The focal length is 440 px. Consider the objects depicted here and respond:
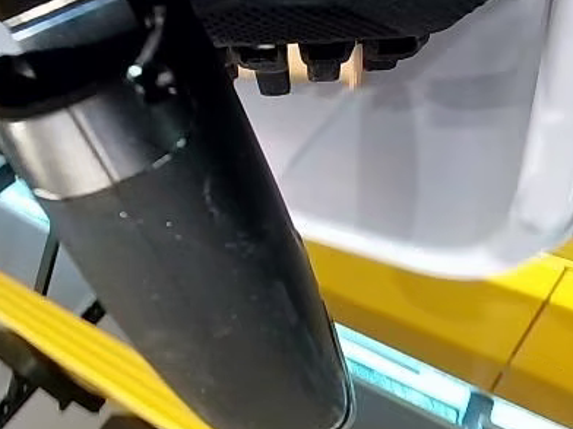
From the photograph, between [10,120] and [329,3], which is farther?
[329,3]

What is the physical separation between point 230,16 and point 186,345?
0.05 m

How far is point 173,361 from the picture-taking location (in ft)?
0.21

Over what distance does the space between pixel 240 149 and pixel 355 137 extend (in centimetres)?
19.7

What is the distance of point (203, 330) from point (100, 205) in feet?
0.07

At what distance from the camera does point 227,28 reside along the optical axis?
78 millimetres

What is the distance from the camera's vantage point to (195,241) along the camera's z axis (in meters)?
0.06

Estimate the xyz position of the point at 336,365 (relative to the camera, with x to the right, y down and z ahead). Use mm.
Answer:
(9, 27, 81)

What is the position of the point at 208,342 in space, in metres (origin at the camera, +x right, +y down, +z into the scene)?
(-0.011, 0.018, 0.064)

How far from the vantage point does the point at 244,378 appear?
0.226 feet

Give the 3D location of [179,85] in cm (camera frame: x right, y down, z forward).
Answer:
(-1.3, -1.5, 5.1)

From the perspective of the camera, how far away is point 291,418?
0.08 metres

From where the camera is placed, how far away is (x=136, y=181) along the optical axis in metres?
0.05

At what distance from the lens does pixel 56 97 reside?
0.05m

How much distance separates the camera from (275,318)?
0.214 ft

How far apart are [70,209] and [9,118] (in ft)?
0.04

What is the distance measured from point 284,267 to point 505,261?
0.501ft

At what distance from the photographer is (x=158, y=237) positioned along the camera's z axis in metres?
0.05
